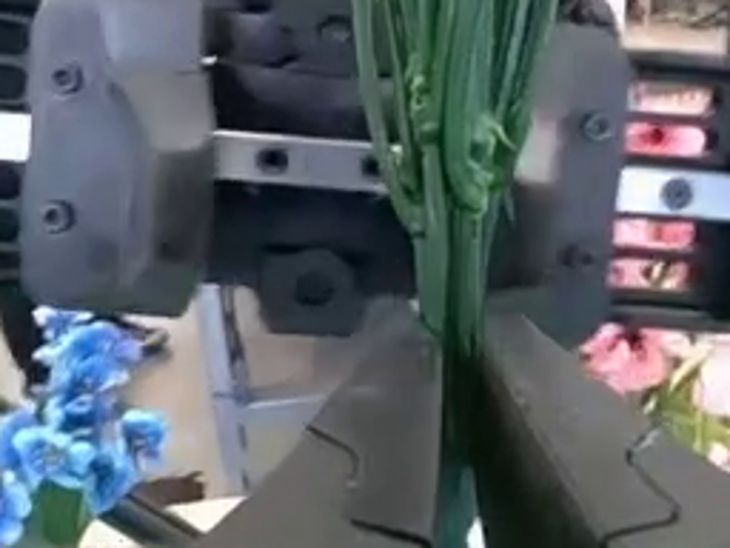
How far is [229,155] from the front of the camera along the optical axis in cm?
16.0

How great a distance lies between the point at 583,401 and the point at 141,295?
9.6cm

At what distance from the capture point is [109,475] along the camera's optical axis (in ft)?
1.459

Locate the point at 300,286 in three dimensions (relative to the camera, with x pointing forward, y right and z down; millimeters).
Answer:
(166, -12, 2)

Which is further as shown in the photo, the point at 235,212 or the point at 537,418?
the point at 235,212

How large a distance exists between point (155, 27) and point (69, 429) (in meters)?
0.307

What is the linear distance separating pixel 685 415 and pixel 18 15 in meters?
0.257

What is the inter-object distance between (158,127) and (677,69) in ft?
0.320

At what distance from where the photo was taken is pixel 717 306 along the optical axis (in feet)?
0.608

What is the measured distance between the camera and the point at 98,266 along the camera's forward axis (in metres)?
0.157

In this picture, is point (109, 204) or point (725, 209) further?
point (725, 209)

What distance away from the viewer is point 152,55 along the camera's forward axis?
0.508 feet

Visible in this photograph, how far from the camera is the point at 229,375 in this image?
6.550ft

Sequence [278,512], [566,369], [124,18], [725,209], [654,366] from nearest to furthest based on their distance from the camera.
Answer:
[278,512] < [566,369] < [124,18] < [725,209] < [654,366]

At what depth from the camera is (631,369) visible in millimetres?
322

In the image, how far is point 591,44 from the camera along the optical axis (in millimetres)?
155

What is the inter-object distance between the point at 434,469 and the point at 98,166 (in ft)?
0.336

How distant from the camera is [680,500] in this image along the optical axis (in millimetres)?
65

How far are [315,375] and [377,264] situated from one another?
192.1 centimetres

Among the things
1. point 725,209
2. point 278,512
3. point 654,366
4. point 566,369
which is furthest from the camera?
point 654,366

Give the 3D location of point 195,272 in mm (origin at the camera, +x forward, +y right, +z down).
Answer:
(161, -30, 0)

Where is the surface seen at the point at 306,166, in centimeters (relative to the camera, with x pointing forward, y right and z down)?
(16.1, -1.0, -1.9)

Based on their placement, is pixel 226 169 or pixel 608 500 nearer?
pixel 608 500
